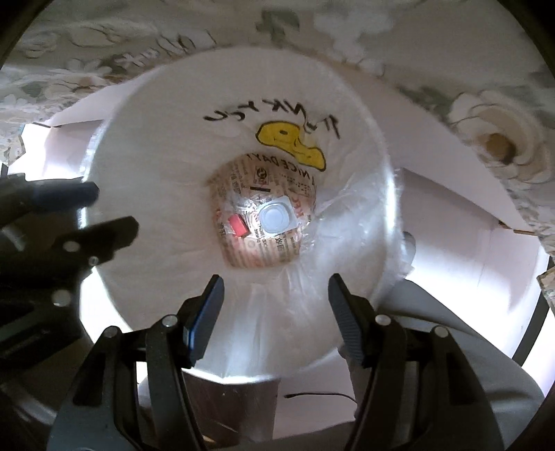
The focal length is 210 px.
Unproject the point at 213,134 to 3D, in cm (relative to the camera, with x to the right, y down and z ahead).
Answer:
(-7.7, -11.7, 24.2)

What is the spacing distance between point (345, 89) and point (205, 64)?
105 mm

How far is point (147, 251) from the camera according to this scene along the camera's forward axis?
20.5cm

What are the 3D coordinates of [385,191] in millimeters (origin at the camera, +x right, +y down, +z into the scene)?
(62, -20, 107)

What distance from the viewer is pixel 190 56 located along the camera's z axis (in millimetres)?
110

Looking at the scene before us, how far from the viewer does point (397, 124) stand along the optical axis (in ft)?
0.493

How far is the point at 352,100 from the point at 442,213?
1.269 feet

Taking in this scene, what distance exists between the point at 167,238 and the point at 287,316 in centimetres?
17.7

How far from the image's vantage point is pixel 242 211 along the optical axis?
0.392m

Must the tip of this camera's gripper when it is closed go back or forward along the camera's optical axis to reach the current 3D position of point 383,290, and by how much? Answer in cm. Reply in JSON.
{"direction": "back", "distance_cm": 2.2}

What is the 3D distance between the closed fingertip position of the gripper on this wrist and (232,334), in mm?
97

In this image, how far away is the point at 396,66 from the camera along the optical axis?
3.00 inches

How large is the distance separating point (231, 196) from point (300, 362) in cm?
32.3

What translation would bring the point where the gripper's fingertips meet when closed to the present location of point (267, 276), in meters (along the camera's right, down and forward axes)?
(-0.013, 0.042, 0.205)

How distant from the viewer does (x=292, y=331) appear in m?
0.164

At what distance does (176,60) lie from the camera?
11.2 cm

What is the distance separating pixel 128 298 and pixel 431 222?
49.5 cm

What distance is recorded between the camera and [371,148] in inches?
4.46

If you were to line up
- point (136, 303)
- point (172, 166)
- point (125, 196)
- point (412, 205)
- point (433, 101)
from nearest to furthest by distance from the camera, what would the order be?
point (433, 101), point (136, 303), point (125, 196), point (172, 166), point (412, 205)

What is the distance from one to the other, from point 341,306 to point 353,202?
90mm

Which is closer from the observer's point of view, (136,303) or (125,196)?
(136,303)

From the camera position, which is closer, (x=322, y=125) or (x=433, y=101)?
(x=433, y=101)

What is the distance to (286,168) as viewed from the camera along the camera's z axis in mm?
336

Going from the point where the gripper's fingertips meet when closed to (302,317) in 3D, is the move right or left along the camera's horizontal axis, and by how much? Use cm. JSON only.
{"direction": "right", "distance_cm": 2.3}

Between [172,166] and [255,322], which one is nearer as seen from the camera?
[255,322]

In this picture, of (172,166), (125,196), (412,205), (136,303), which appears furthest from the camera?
(412,205)

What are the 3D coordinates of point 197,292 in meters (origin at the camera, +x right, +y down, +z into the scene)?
(-0.093, 0.077, 0.234)
